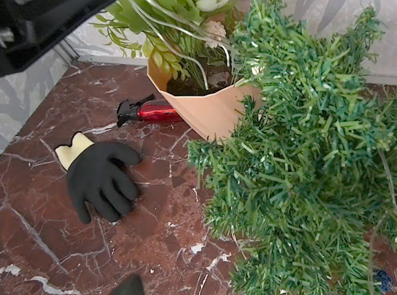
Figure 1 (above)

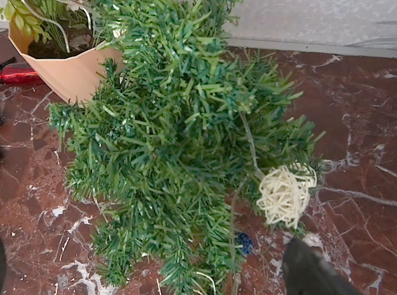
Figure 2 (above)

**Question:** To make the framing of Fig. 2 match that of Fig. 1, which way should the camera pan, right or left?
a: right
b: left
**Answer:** b

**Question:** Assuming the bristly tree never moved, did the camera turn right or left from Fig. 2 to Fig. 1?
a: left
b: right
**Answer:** a

